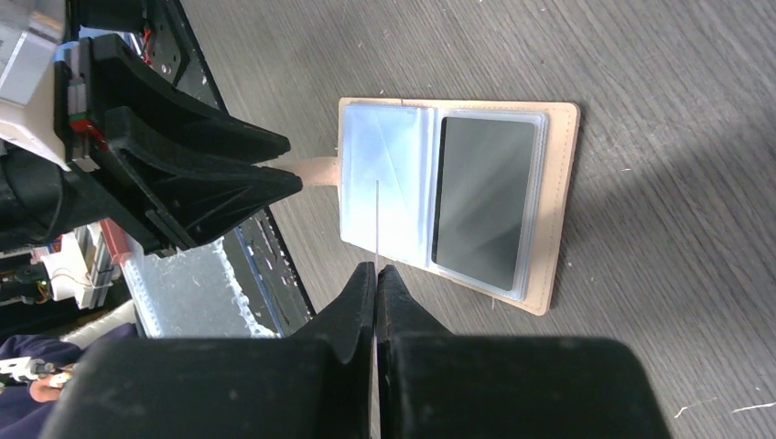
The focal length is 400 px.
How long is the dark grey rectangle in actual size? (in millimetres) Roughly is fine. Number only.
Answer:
85
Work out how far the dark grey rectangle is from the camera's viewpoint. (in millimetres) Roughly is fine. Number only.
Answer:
201
